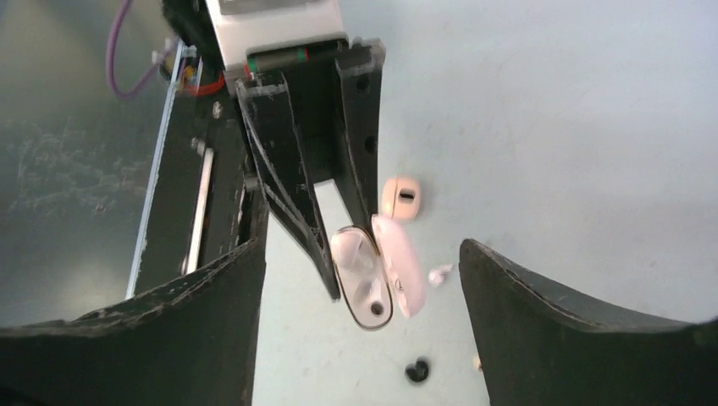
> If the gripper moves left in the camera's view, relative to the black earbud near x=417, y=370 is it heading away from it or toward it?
away from it
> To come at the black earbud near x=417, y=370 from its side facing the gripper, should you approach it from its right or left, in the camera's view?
left
